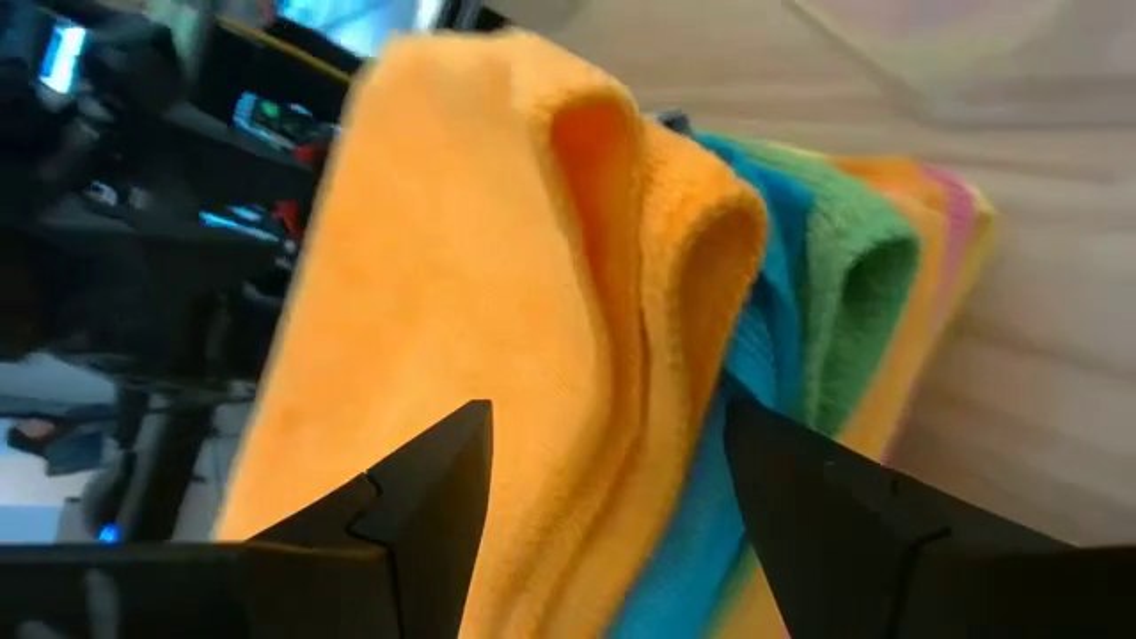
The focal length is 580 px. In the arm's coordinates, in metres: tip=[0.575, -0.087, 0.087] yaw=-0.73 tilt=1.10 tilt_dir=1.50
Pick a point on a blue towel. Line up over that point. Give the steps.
Blue towel: at (671, 600)
Spot straight below the gripper: (637, 424)
Error right in the picture ≈ -0.012 m (measured parallel to the ground, though from here the point appears right of the landing spot)
Error up in the picture ≈ -0.032 m
Picture right, in the arm's axes = (cos(yaw), sin(yaw)) = (cos(-0.73), sin(-0.73)) = (0.745, -0.667)
Picture up, in the arm's axes = (-sin(yaw), cos(yaw)) = (0.667, 0.745)
Move = error right * picture right + error up * picture up = -0.012 * (0.745, -0.667) + (-0.032) * (0.667, 0.745) = (-0.030, -0.016) m
Target = tip + move = (0.575, -0.087) + (-0.030, -0.016) = (0.545, -0.103) m
Distance to move = sqrt((-0.030)^2 + (-0.016)^2) = 0.034 m
Lined up before the move (within 0.02 m)? 0.034 >= 0.02, so no
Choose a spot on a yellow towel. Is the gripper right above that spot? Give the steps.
Yellow towel: at (538, 240)
Spot straight below the gripper: (637, 424)
Error right in the picture ≈ -0.012 m
Error up in the picture ≈ 0.042 m
Picture right, in the arm's axes = (cos(yaw), sin(yaw)) = (cos(-0.73), sin(-0.73)) = (0.745, -0.667)
Picture up, in the arm's axes = (-sin(yaw), cos(yaw)) = (0.667, 0.745)
Move = error right * picture right + error up * picture up = -0.012 * (0.745, -0.667) + 0.042 * (0.667, 0.745) = (0.019, 0.039) m
Target = tip + move = (0.575, -0.087) + (0.019, 0.039) = (0.594, -0.048) m
Distance to move = sqrt(0.019^2 + 0.039^2) = 0.043 m
Lined up (within 0.02 m)? 0.043 >= 0.02, so no
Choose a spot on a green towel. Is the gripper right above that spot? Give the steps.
Green towel: at (861, 240)
Spot straight below the gripper: (637, 424)
Error right in the picture ≈ 0.045 m
Error up in the picture ≈ 0.024 m
Picture right, in the arm's axes = (cos(yaw), sin(yaw)) = (cos(-0.73), sin(-0.73)) = (0.745, -0.667)
Picture up, in the arm's axes = (-sin(yaw), cos(yaw)) = (0.667, 0.745)
Move = error right * picture right + error up * picture up = 0.045 * (0.745, -0.667) + 0.024 * (0.667, 0.745) = (0.050, -0.012) m
Target = tip + move = (0.575, -0.087) + (0.050, -0.012) = (0.625, -0.099) m
Distance to move = sqrt(0.050^2 + (-0.012)^2) = 0.051 m
Lined up (within 0.02 m)? 0.051 >= 0.02, so no
